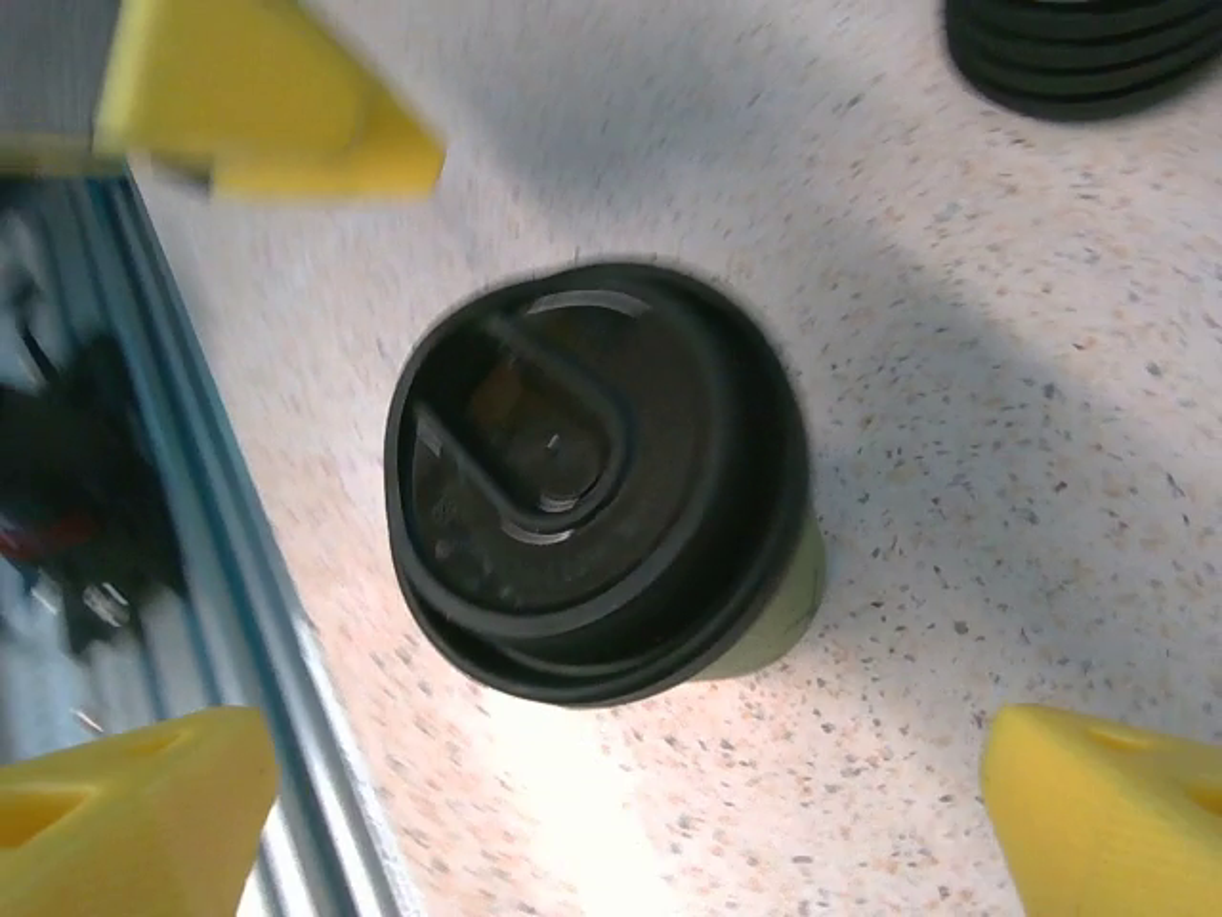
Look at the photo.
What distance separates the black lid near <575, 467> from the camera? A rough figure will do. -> ~13 centimetres.
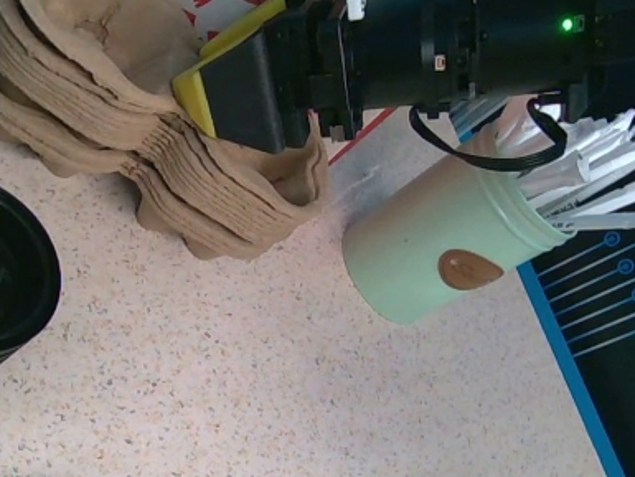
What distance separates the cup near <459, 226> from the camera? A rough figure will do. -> ~48 centimetres.
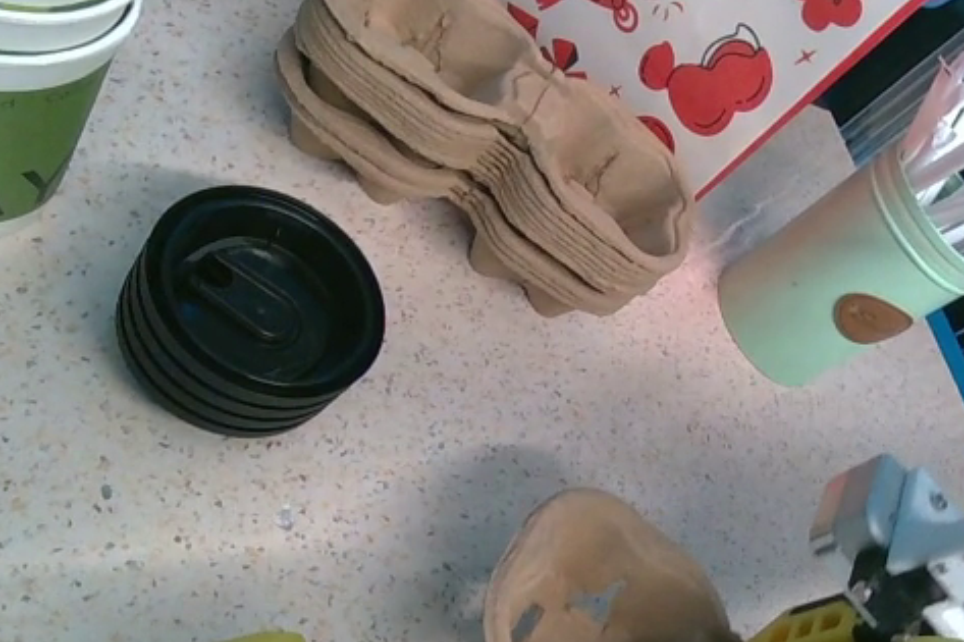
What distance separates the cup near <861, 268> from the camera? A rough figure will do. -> ~49 centimetres.
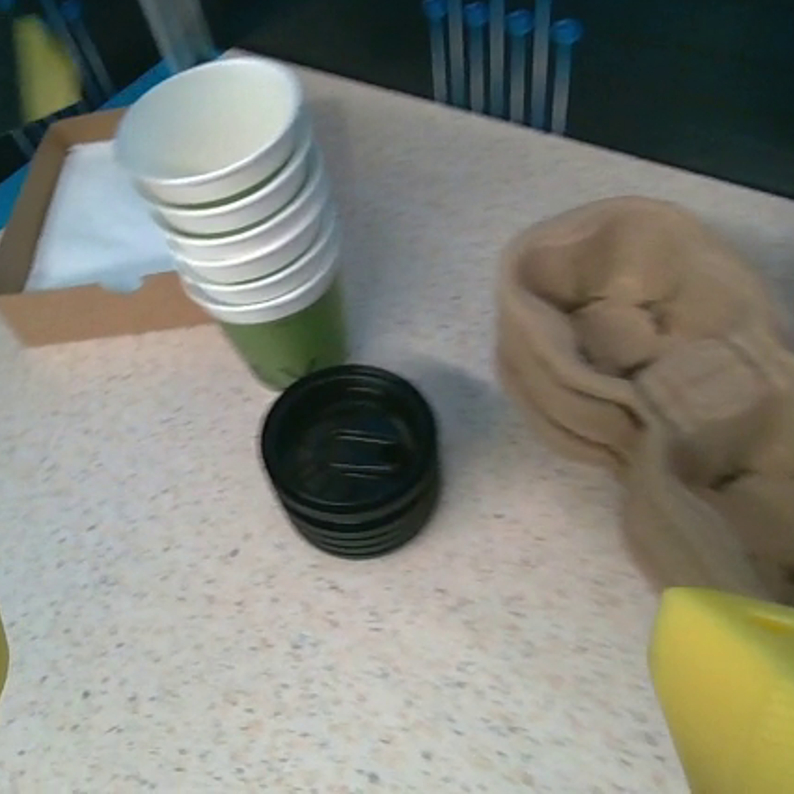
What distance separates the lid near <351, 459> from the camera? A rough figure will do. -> ~38 centimetres.
